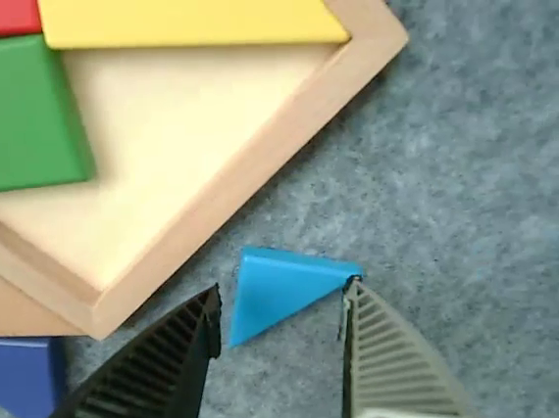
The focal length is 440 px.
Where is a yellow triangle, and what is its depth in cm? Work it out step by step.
Position in the image: (186, 19)
Edge pixels: (42, 25), (342, 25)
Size in pixels = 342 - 42 = 300 px
Real size ≈ 6.6 cm
Depth = focal length × real size / size in pixels = 440 × 6.6 / 300 = 9.7 cm
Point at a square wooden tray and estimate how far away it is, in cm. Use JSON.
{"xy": [256, 162], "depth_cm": 11.3}
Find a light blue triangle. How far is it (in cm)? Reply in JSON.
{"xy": [270, 283], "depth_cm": 12.7}
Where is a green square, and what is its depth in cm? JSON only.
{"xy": [5, 113], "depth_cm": 10.7}
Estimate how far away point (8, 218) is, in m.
0.13
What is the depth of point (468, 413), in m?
0.08
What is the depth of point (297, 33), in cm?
9.9
